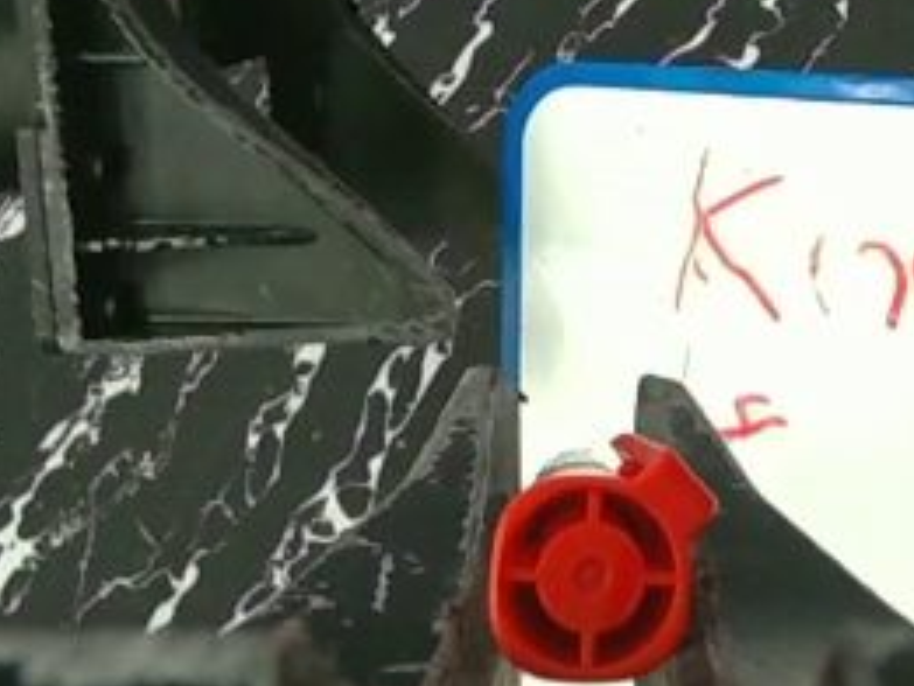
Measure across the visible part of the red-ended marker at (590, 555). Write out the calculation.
Physical size: about 1.3 cm
Endpoints: (499, 534), (690, 580)
Size in pixels = sqrt((690 - 499)^2 + (580 - 534)^2) = 196 px
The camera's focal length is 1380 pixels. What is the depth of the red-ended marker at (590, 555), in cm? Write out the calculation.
Distance from the camera = focal length * physical size / size in pixels = 1380 * 1.3 / 196 = 9.2 cm
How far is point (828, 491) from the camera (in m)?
0.299
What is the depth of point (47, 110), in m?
0.277
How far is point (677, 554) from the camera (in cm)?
9.2
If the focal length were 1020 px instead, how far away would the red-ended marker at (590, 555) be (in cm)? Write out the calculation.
Distance from the camera = focal length * physical size / size in pixels = 1020 * 1.3 / 196 = 6.8 cm
